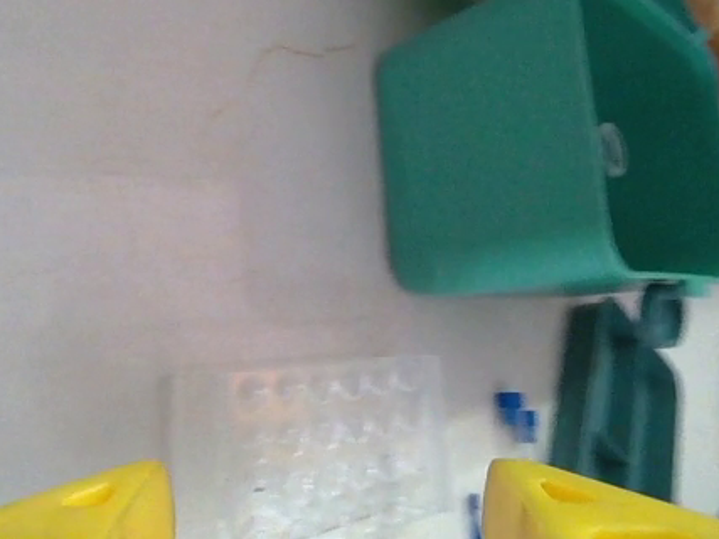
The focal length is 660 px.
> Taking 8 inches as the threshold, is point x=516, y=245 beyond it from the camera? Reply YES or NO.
YES
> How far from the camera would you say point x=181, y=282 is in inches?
10.7 inches
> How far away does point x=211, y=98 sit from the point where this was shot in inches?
11.7 inches
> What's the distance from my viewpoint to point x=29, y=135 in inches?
9.2 inches
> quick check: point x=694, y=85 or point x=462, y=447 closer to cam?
point x=462, y=447
